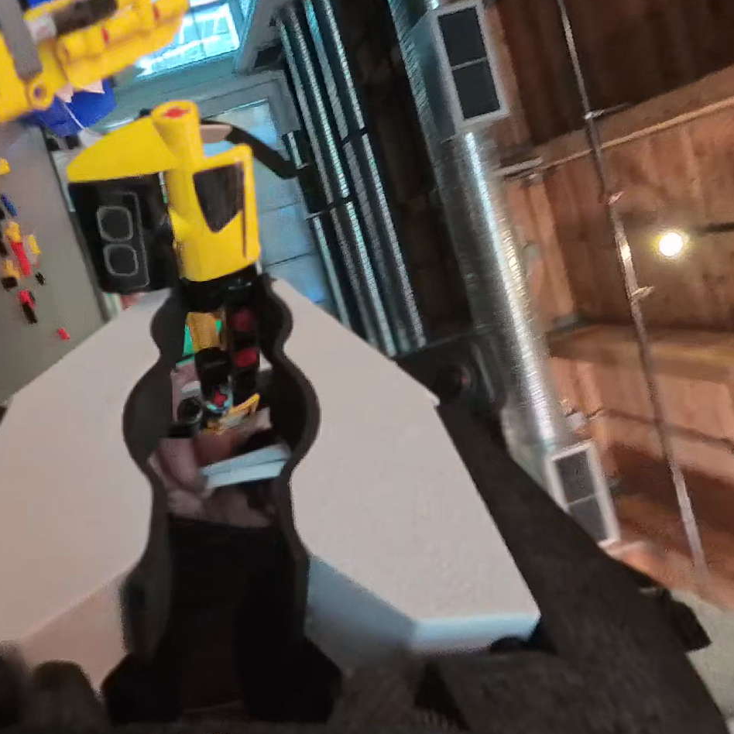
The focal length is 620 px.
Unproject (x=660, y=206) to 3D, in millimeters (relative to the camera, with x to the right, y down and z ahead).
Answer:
(1530, -893, 3840)

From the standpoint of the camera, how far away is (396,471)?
87 mm

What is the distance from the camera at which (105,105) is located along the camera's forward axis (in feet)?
2.20

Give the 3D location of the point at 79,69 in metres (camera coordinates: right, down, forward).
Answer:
(-0.092, -0.095, 0.180)

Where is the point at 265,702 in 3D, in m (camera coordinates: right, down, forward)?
(-0.057, 0.176, 0.330)

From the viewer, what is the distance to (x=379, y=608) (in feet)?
0.23

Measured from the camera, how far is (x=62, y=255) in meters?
0.61

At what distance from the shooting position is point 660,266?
4013 millimetres

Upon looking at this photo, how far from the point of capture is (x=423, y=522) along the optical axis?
80 millimetres

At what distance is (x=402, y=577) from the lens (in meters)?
0.07

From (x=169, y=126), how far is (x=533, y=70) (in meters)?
4.72

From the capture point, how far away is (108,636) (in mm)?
65

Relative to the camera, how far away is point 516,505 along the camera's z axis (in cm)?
8.5
